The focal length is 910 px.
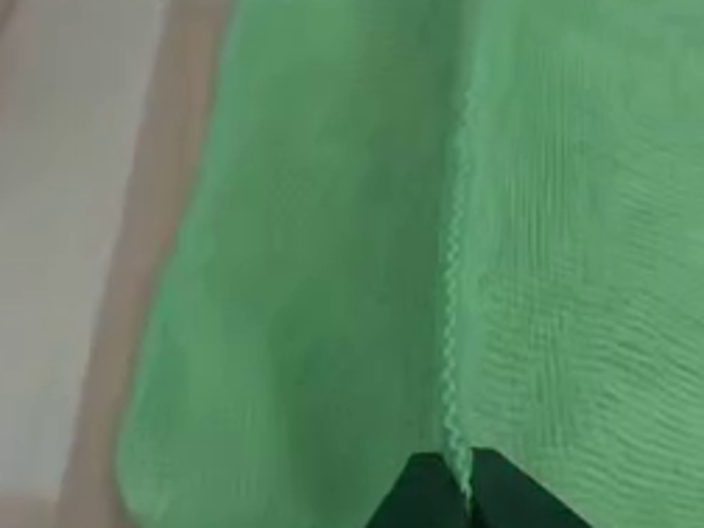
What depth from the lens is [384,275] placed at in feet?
0.558

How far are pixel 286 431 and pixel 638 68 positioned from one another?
9.7 centimetres

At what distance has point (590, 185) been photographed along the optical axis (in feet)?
0.542

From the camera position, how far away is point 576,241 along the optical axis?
0.160 meters

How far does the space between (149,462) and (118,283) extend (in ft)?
0.115

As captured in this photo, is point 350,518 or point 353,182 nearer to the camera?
point 350,518

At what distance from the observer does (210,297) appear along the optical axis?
0.170m

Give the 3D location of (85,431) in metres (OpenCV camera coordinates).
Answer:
(-0.047, 0.030, 0.159)

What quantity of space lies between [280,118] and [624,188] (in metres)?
0.069

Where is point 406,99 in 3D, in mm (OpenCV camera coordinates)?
(11, -33, 185)

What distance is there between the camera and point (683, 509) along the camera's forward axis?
14.5cm

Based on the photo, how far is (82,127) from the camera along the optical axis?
185 mm

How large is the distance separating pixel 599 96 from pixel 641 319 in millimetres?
45

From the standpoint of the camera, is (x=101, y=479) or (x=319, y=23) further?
(x=319, y=23)

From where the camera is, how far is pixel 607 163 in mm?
168

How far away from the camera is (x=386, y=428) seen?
15.8cm

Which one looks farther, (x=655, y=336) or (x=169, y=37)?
(x=169, y=37)

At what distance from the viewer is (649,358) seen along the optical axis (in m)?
0.154

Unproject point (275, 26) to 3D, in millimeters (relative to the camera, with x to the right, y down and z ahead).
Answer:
(-16, -50, 195)

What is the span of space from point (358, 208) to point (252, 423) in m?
0.046
